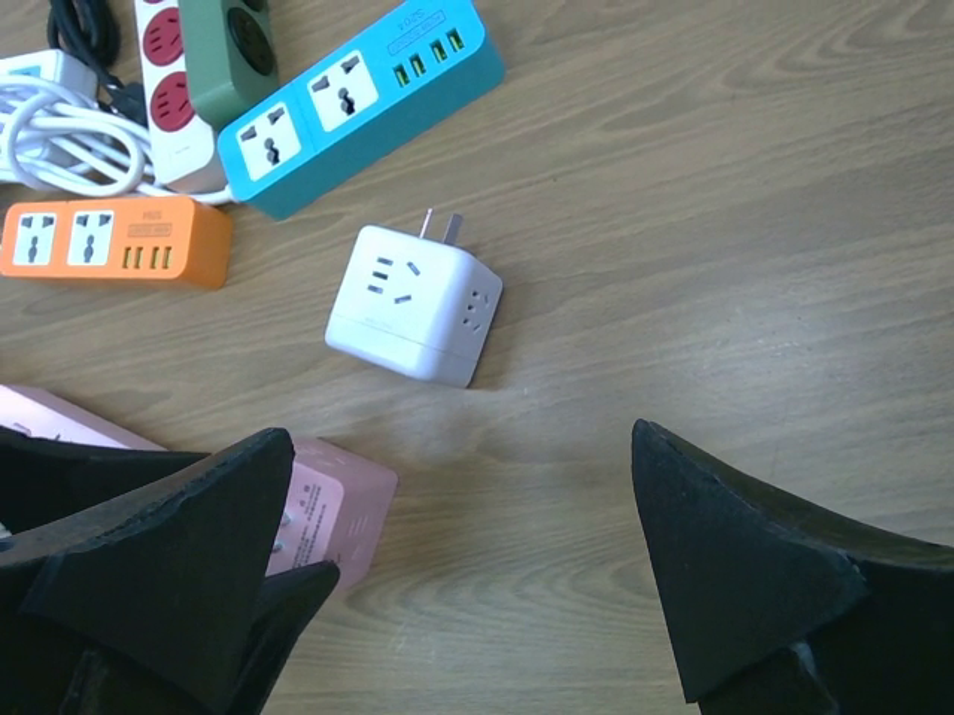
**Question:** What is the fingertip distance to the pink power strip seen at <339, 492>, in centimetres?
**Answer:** 11.7 centimeters

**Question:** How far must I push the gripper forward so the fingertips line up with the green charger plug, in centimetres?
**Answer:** 26.2 centimeters

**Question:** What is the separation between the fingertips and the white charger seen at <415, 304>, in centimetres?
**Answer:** 10.8 centimeters

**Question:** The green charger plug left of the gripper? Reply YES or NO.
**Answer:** YES

